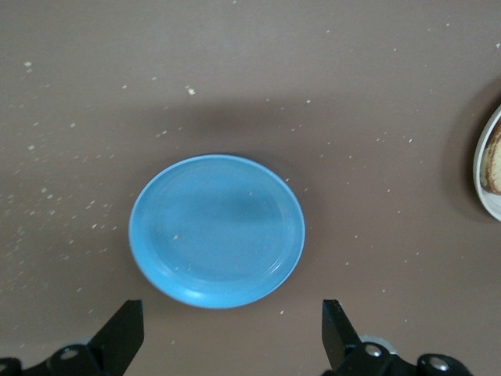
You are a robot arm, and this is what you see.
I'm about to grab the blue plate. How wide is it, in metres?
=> 0.198 m
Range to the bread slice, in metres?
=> 0.355 m
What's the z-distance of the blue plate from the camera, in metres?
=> 0.358 m
